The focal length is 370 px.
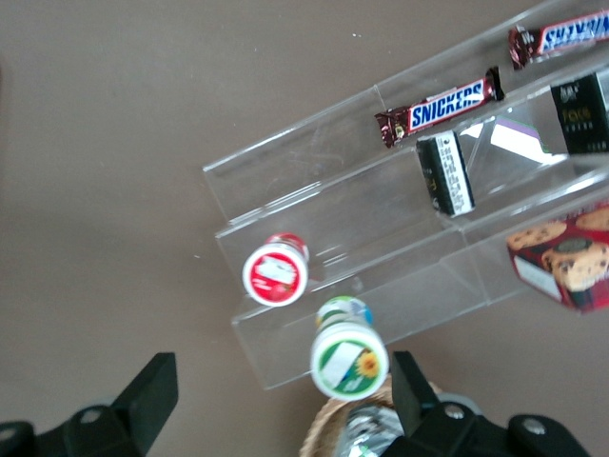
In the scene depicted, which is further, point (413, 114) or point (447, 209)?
point (413, 114)

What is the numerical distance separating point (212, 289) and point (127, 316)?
0.431 feet

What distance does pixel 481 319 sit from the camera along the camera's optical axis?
0.494 meters

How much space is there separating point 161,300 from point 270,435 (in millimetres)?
255

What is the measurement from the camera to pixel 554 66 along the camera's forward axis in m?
0.427

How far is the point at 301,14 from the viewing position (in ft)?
1.462

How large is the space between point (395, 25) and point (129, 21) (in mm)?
331

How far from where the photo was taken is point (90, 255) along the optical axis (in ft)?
1.662

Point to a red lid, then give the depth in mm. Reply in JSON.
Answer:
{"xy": [275, 270], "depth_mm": 319}

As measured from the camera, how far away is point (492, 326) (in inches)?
19.47

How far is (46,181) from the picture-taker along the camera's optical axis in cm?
49.3

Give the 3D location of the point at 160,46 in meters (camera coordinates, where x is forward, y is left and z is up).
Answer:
(0.459, 0.188, 0.231)

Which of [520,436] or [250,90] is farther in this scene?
[250,90]

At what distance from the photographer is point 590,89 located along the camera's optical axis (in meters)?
0.328

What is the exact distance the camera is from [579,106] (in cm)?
34.3

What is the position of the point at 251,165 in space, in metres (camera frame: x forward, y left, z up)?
(0.476, 0.074, 0.083)

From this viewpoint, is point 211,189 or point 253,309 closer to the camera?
point 253,309

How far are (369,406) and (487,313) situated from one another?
0.659 feet
